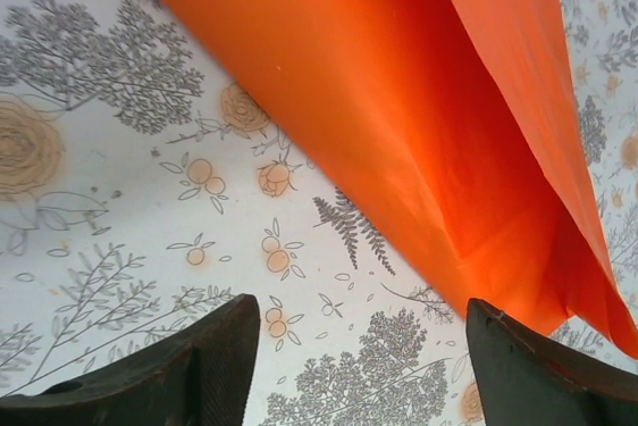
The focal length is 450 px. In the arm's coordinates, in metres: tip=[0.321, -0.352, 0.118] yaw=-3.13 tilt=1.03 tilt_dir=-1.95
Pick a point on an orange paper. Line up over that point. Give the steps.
Orange paper: pixel (426, 107)
Where the gripper would land: (261, 292)
Error right in the image ~ 0.063 m
Error up in the image ~ 0.094 m
Image right, in the arm's axes = (cos(yaw), sin(yaw)) = (cos(-3.13), sin(-3.13)) = (-1.000, -0.012)
Image up, in the arm's axes = (-sin(yaw), cos(yaw)) = (0.012, -1.000)
Move = error right * image right + error up * image up = 0.063 * (-1.000, -0.012) + 0.094 * (0.012, -1.000) = (-0.062, -0.095) m
New position = tip + move = (0.321, -0.352) + (-0.062, -0.095) = (0.259, -0.447) m
Distance to move = sqrt((-0.062)**2 + (-0.095)**2) = 0.113 m
Lined up to begin with (within 0.02 m)? 0.113 >= 0.02, so no
